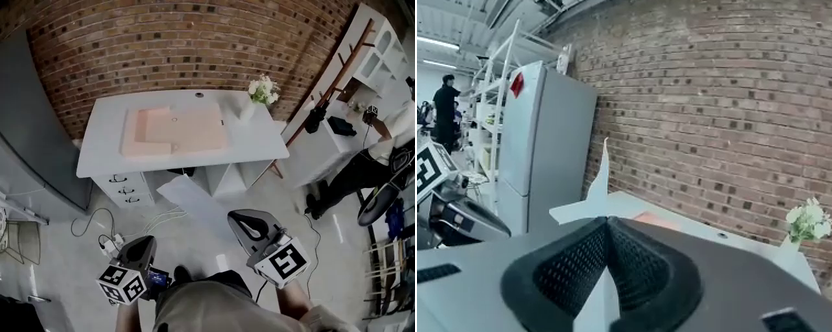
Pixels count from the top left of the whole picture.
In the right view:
<question>Give me the range from the camera to the spot at (480,89). Answer in cm.</question>
<answer>189.2</answer>
<question>what depth is the spot at (653,23) at
Answer in cm.</question>
<answer>99.9</answer>
<question>Looking at this photo, what's the depth of the spot at (533,195)? Answer in cm.</question>
<answer>102.7</answer>
<question>Which is further into the scene, the spot at (558,199) or the spot at (679,73)?</question>
<answer>spot at (558,199)</answer>
<question>distance camera the spot at (743,227)
Answer in cm.</question>
<answer>83.5</answer>
